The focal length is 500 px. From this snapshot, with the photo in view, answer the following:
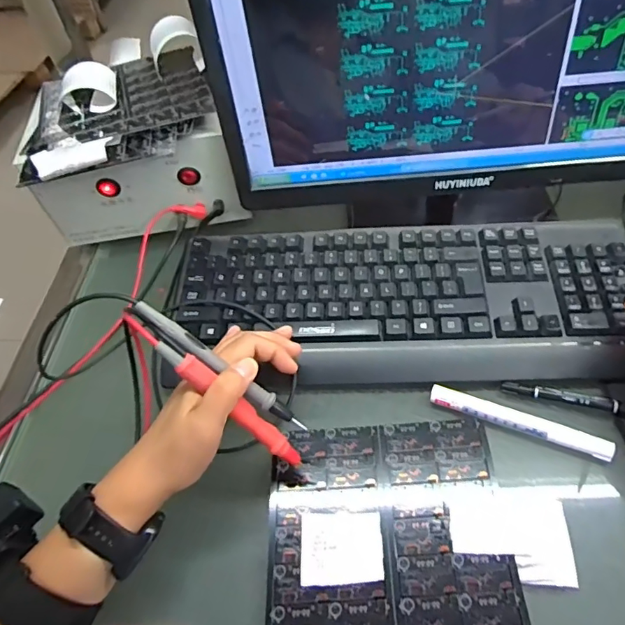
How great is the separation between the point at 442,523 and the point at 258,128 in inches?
14.01

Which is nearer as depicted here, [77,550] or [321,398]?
[77,550]

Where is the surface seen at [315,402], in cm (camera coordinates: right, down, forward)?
(0.4, 7.7, 43.2)

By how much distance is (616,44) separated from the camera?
0.382 m

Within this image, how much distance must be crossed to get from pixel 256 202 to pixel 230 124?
0.266 feet

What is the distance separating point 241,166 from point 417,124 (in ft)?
0.546

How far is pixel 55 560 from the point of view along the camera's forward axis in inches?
12.30

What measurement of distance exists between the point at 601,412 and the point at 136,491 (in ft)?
1.177

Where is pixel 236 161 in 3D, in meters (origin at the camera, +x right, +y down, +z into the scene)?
(-0.070, -0.141, 0.462)

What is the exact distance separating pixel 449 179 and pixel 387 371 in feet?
0.645

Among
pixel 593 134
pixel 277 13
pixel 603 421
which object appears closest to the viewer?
pixel 603 421

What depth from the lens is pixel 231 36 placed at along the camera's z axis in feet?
1.277

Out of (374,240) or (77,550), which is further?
(374,240)

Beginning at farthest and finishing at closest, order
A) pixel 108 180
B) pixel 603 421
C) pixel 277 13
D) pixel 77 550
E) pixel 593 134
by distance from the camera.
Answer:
pixel 277 13
pixel 108 180
pixel 593 134
pixel 603 421
pixel 77 550

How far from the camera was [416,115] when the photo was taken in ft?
1.407

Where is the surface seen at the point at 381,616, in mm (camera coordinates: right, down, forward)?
(45, 194, 325)

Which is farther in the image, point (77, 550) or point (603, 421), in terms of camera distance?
point (603, 421)

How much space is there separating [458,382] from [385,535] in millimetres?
143

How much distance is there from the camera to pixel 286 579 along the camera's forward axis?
0.343 m

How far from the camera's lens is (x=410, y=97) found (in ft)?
1.372

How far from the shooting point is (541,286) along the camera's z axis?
1.441 feet

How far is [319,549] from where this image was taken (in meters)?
0.349

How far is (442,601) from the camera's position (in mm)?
325
